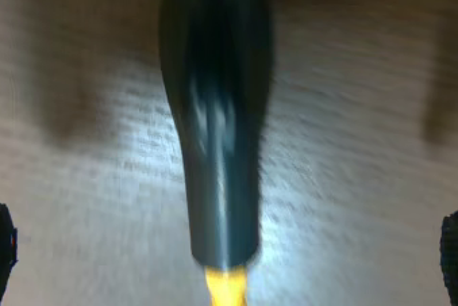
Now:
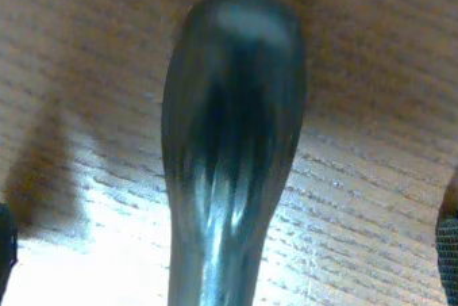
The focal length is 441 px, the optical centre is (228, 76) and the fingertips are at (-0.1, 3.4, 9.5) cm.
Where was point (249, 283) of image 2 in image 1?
[254, 191]
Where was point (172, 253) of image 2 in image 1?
[184, 170]
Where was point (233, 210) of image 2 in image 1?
[227, 128]
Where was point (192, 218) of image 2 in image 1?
[195, 139]
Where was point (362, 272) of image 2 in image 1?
[359, 186]
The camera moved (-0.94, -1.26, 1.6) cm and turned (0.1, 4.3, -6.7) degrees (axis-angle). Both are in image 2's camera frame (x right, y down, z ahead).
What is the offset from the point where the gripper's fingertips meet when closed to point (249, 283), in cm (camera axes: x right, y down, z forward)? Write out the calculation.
In image 1: (254, 191)
Lens distortion: small
Without the rotation = (254, 191) rotated by (-0.1, -4.3, 6.7) degrees = (207, 192)
Disparity in y = 192 - 283 = -91 px
Pixels from centre = 192 - 76 = 116 px
Depth = (focal length · move down - pixels from centre · move ahead) / disparity = (441 · (-1.26) - 116 · 1.6) / (-91) = (-555.66 - 185.6) / (-91) = -741.26 / (-91) = 8.1 cm
Right of the camera = (x - centre x) · depth / focal length = (249 - 228) · 8.1 / 441 = 0.4 cm
Down from the camera = (y - centre y) · depth / focal length = (283 - 76) · 8.1 / 441 = 3.8 cm
Offset = (right, down, depth) - fingertips = (0.4, 3.8, 8.1) - (-0.1, 3.4, 9.5) = (0.5, 0.4, -1.4) cm
Is that point where the fingertips would close? yes
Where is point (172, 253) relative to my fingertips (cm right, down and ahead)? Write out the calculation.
In image 1: (184, 170)
Lens distortion: small
Without the rotation = (184, 170) rotated by (-0.1, -4.3, 6.7) degrees = (139, 164)
Disparity in y = 164 - 253 = -89 px
Pixels from centre = 164 - 76 = 88 px
Depth = (focal length · move down - pixels from centre · move ahead) / disparity = (441 · (-1.26) - 88 · 1.6) / (-89) = (-555.66 - 140.8) / (-89) = -696.46 / (-89) = 7.8 cm
Right of the camera = (x - centre x) · depth / focal length = (172 - 228) · 7.8 / 441 = -1.0 cm
Down from the camera = (y - centre y) · depth / focal length = (253 - 76) · 7.8 / 441 = 3.1 cm
Offset = (right, down, depth) - fingertips = (-1.0, 3.1, 7.8) - (-0.1, 3.4, 9.5) = (-0.9, -0.3, -1.7) cm
Is that point where the fingertips would close? yes
